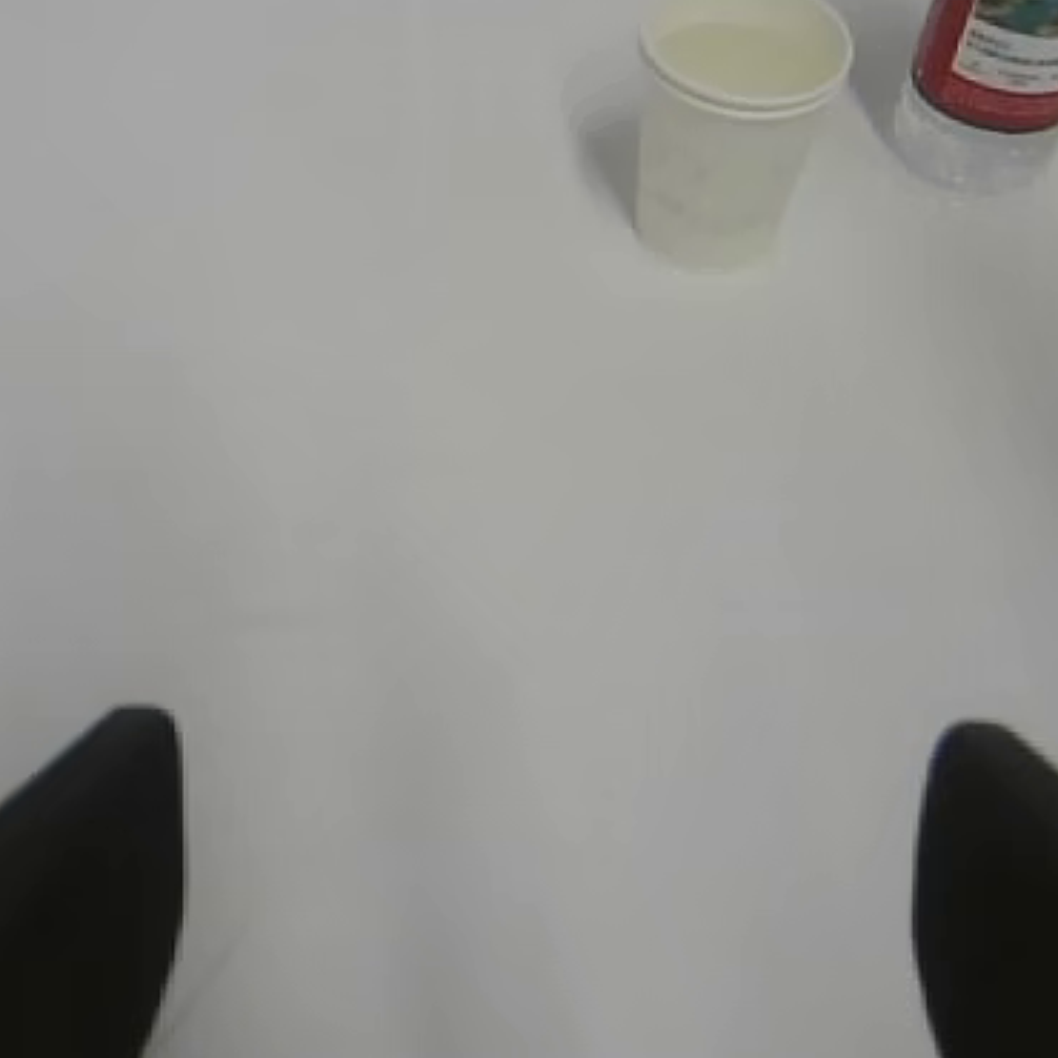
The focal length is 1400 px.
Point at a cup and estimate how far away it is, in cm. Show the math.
Position in the image: (747, 55)
Edge pixels: (644, 118), (819, 124)
Apparent span = √((819 - 644)² + (124 - 118)²) = 175 px
Physical span ≈ 5.7 cm
Distance = focal length · physical span / apparent span = 1400 · 5.7 / 175 = 45.6 cm
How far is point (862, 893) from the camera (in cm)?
35.6
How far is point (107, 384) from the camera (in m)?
0.455
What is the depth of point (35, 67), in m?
0.566
